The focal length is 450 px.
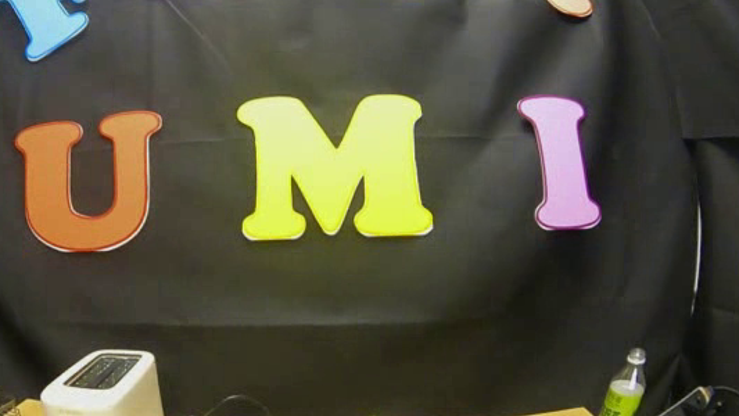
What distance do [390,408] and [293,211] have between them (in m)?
0.447

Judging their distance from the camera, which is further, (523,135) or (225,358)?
(523,135)

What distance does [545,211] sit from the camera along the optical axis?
0.812 meters

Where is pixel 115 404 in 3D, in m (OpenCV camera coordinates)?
(-0.296, 0.271, 0.421)

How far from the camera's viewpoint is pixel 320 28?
2.550 feet

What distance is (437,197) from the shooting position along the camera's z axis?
31.03 inches

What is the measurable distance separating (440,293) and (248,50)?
60.0 centimetres

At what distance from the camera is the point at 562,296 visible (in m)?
0.813

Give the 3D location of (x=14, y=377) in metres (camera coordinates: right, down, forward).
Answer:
(-0.698, 0.383, 0.614)

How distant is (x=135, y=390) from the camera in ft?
1.585

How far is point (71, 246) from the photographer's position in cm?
66.5

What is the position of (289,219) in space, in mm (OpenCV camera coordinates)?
(-136, 22, 743)

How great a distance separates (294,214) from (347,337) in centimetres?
25.9

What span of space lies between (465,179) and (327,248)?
0.946 feet

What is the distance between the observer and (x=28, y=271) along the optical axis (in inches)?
25.12

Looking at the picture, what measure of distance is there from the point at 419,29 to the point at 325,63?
210 millimetres

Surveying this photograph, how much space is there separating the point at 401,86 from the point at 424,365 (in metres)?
0.569

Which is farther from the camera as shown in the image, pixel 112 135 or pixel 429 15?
pixel 429 15

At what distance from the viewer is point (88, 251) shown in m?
0.671

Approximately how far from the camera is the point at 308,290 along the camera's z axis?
0.739 m

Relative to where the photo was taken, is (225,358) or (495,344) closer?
(225,358)
